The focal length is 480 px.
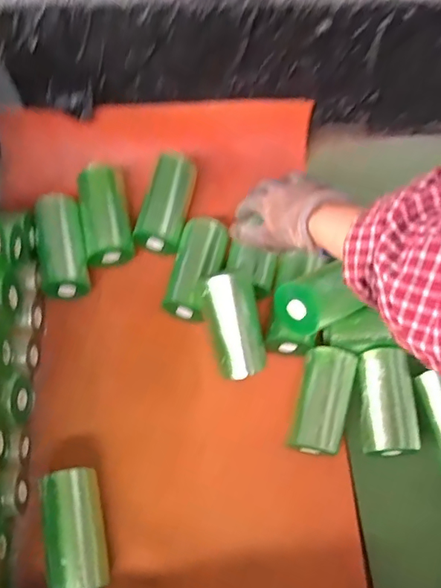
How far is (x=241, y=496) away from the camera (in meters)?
0.522

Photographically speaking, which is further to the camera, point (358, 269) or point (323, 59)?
point (323, 59)

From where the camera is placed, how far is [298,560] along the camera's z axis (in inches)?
19.79

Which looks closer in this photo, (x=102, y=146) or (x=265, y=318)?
(x=265, y=318)

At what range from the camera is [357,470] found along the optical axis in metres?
0.545

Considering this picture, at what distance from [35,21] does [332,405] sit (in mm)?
551

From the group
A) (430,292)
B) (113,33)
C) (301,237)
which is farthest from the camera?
(113,33)

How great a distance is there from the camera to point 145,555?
47.8 cm

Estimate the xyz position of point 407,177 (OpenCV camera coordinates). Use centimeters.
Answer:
(29.6, -17.5, 81.1)

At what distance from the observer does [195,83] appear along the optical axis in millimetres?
688

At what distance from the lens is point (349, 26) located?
610mm

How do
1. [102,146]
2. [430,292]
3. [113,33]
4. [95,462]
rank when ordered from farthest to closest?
[102,146]
[113,33]
[95,462]
[430,292]

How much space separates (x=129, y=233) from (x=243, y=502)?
0.369 m

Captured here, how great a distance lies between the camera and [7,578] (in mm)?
452

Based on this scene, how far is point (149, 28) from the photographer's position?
1.999 feet

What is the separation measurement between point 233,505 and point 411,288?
0.336 meters

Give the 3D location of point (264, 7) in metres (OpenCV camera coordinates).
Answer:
(0.046, -0.305, 0.588)

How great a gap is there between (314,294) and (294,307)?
2.5 centimetres

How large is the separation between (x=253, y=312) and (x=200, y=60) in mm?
330

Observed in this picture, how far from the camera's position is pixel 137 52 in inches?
24.48

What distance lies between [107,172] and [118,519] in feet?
1.424

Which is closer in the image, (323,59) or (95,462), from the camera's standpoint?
(95,462)

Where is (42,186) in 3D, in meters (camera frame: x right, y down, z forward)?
(-0.258, -0.147, 0.714)
